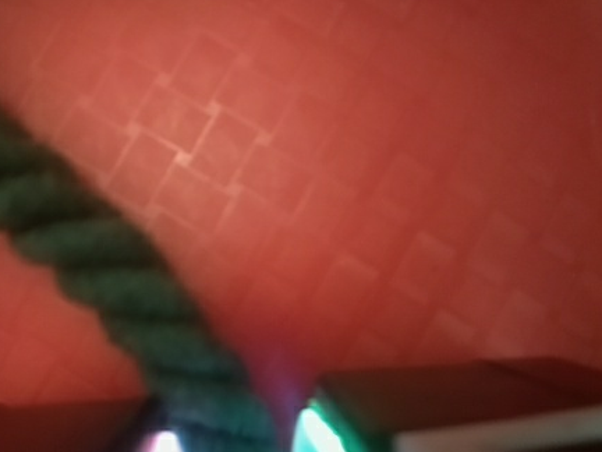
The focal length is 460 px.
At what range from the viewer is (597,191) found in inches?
3.03

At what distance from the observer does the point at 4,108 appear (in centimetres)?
6.3

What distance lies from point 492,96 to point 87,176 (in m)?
0.06

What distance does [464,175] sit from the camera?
7.4cm

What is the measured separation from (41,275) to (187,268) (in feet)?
0.07

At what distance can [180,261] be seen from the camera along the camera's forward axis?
0.213 feet

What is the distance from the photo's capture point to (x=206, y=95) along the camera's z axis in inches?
2.70

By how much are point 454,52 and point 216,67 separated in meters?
0.04

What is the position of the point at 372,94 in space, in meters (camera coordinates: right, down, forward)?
(0.011, -0.020, 0.073)

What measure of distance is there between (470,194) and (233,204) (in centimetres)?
3.6

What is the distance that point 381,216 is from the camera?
71mm

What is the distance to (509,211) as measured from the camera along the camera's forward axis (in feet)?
0.24

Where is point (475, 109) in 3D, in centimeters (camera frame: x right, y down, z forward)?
(2.7, -1.8, 7.5)

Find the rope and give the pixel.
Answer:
(35, 191)

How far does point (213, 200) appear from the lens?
0.219 ft
